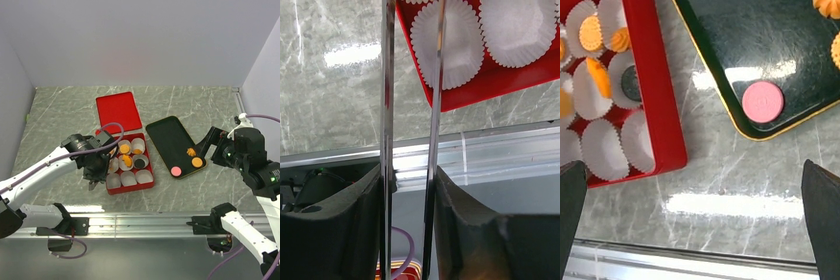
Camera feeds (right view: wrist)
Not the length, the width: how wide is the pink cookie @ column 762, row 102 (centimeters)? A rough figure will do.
5 cm
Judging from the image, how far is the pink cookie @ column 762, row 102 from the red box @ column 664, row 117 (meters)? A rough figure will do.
0.11 m
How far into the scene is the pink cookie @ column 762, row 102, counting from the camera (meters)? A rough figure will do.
0.40 m
